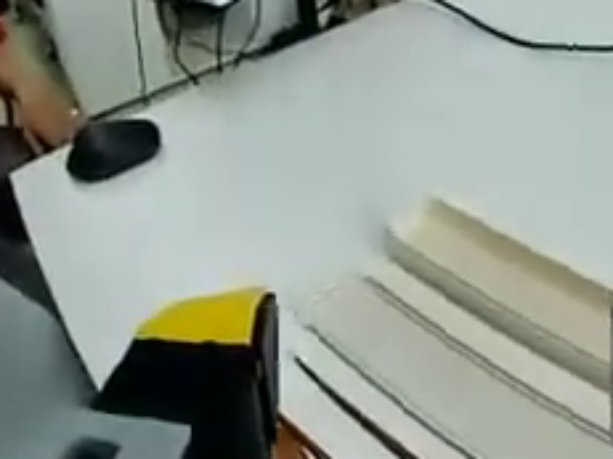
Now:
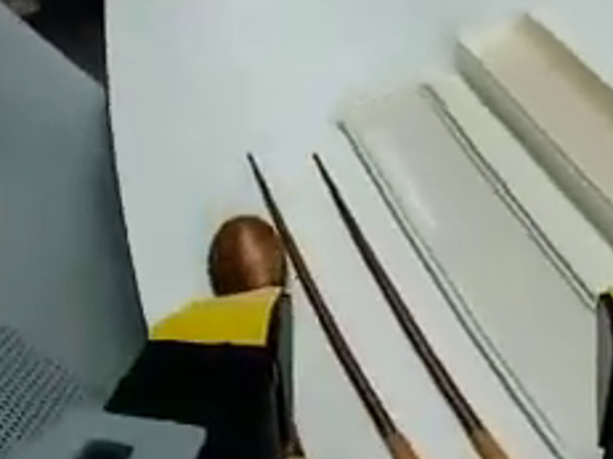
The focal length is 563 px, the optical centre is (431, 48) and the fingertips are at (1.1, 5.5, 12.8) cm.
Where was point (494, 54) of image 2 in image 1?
[420, 239]
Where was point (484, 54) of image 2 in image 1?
[412, 241]
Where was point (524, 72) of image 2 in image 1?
[448, 249]
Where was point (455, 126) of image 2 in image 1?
[405, 306]
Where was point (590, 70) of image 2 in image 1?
[501, 234]
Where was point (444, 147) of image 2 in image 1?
[402, 325]
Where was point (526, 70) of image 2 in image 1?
[449, 246]
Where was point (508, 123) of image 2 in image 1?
[449, 295]
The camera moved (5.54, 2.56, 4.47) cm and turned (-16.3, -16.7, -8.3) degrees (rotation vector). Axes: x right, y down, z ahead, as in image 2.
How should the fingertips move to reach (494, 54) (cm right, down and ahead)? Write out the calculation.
In image 1: (420, 239)
Lens distortion: small
Corrected for the turn = (420, 239) rotated by (16.3, 16.7, 8.3) degrees = (569, 83)
Shift in x = 569 - 494 = 75 px
Pixels from centre = 569 - 431 = 138 px
Depth = (focal length · move right - pixels from centre · move ahead) / shift = (563 · 5.54 - 138 · 4.47) / 75 = (3119.02 - 616.86) / 75 = 2502.16 / 75 = 33.4 cm
Right of the camera = (x - centre x) · depth / focal length = (494 - 431) · 33.4 / 563 = 3.7 cm
Down from the camera = (y - centre y) · depth / focal length = (54 - 48) · 33.4 / 563 = 0.4 cm
Offset = (right, down, depth) - fingertips = (3.7, 0.4, 33.4) - (1.1, 5.5, 12.8) = (2.6, -5.1, 20.6) cm
Between the fingers? no
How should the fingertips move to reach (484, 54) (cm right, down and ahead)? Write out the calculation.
In image 1: (412, 241)
Lens distortion: small
Corrected for the turn = (412, 241) rotated by (16.3, 16.7, 8.3) degrees = (560, 83)
Shift in x = 560 - 484 = 76 px
Pixels from centre = 560 - 431 = 129 px
Depth = (focal length · move right - pixels from centre · move ahead) / shift = (563 · 5.54 - 129 · 4.47) / 76 = (3119.02 - 576.63) / 76 = 2542.39 / 76 = 33.5 cm
Right of the camera = (x - centre x) · depth / focal length = (484 - 431) · 33.5 / 563 = 3.2 cm
Down from the camera = (y - centre y) · depth / focal length = (54 - 48) · 33.5 / 563 = 0.4 cm
Offset = (right, down, depth) - fingertips = (3.2, 0.4, 33.5) - (1.1, 5.5, 12.8) = (2.1, -5.1, 20.7) cm
Between the fingers? no
